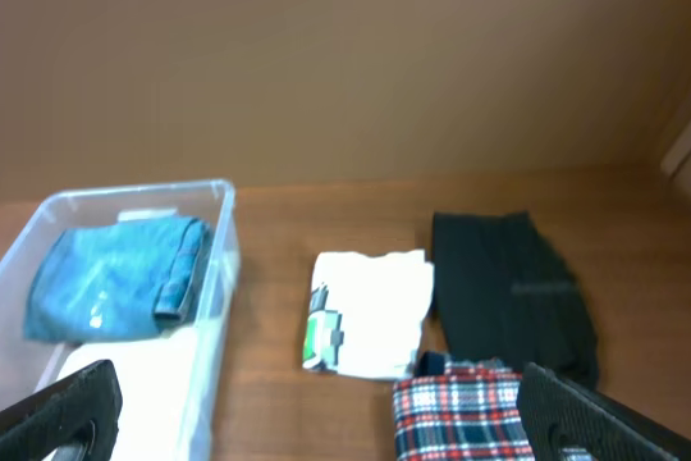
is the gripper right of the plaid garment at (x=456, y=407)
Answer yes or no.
No
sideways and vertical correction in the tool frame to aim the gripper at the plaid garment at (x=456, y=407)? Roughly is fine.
Right: 5 in, down: 10 in
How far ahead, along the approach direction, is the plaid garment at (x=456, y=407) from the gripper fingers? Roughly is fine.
9 in
